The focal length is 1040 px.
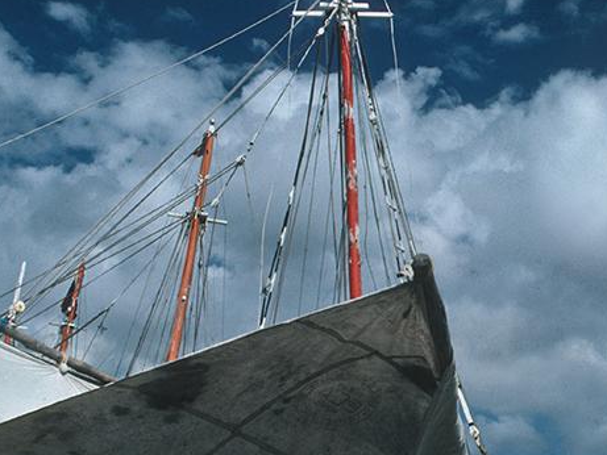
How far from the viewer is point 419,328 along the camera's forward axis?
18.7ft

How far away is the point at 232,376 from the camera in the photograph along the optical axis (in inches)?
243

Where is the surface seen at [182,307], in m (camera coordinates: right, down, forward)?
(-3.82, 2.63, 34.86)

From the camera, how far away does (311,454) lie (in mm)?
6708

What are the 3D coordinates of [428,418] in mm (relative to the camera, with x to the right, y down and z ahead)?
(705, 1085, 5793)

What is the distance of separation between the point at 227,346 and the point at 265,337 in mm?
225

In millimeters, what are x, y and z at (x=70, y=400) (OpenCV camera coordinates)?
(-1310, 1004, 6256)

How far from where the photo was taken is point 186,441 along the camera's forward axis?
6664 millimetres

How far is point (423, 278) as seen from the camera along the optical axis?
5.47 metres

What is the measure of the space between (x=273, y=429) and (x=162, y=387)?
80cm

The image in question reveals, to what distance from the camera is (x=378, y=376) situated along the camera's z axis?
609cm

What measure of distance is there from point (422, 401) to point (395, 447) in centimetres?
51

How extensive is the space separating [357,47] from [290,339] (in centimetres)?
1271

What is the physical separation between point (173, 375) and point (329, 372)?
887mm

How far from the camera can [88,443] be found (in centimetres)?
666

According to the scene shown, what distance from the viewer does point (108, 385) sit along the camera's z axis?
6196mm

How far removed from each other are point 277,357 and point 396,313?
2.61 ft

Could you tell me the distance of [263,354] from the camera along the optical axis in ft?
19.7
